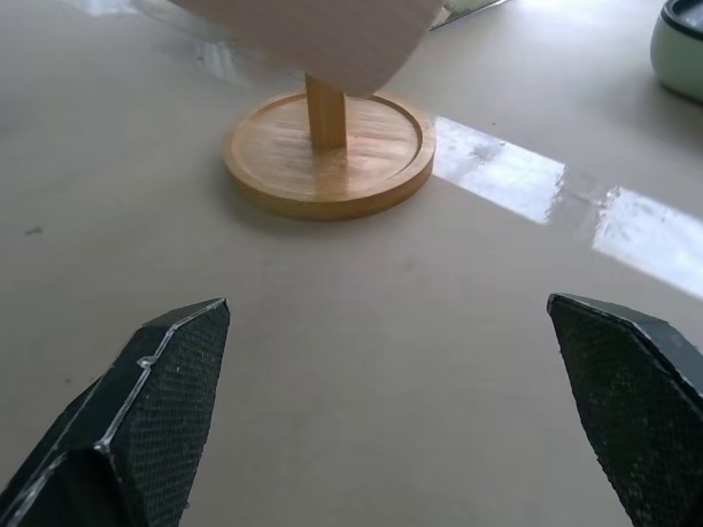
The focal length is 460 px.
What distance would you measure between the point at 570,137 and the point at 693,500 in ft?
0.893

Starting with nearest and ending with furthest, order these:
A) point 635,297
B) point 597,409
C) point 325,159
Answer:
point 597,409
point 635,297
point 325,159

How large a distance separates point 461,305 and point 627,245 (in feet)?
0.318

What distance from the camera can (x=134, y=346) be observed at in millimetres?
71

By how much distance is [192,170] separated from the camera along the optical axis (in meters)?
0.282

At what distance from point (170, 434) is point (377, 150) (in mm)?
227

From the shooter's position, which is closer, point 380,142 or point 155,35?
point 380,142

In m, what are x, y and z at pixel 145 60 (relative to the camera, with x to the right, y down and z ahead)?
(-0.179, -0.177, 0.387)

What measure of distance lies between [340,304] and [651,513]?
148 mm

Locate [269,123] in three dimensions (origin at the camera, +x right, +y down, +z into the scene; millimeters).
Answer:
(-54, -92, 296)

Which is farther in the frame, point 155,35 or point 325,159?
point 155,35

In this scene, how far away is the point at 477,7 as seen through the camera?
17.51 inches

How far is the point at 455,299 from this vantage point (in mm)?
208

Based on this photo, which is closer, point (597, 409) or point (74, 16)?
point (597, 409)

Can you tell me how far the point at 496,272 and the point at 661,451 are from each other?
15.5cm

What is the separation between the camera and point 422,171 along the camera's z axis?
0.838 ft

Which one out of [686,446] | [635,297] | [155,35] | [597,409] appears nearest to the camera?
[686,446]

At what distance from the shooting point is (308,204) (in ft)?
0.789

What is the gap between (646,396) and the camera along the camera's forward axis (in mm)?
69

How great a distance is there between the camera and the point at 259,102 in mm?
337

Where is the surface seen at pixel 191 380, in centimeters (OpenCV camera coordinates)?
(-2.8, 2.1, 7.9)

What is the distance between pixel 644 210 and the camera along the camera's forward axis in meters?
0.244

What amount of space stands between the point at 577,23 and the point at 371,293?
37.1cm
